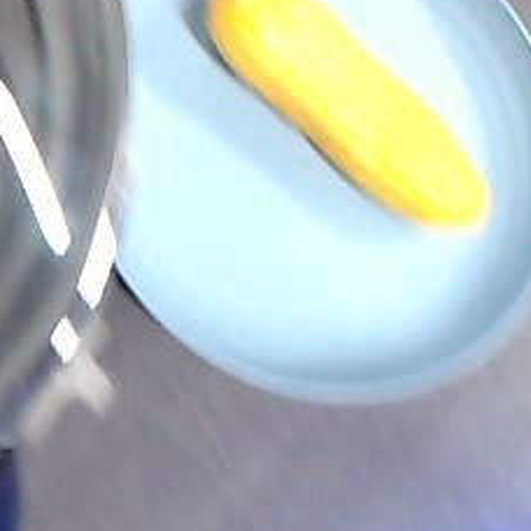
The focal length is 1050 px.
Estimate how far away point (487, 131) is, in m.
0.44
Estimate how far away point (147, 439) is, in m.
0.38
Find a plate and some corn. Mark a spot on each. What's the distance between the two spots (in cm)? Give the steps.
Plate: pixel (324, 299), depth ≈ 40.5 cm
Corn: pixel (278, 36), depth ≈ 39.0 cm
Offset across the image ≈ 9.9 cm
Depth offset = 40.5 - 39.0 = 1.5 cm
Total distance = sqrt(offset across the image^2 + depth offset^2) = sqrt(9.9^2 + 1.5^2) = 10.0 cm
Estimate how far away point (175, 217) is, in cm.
39.0
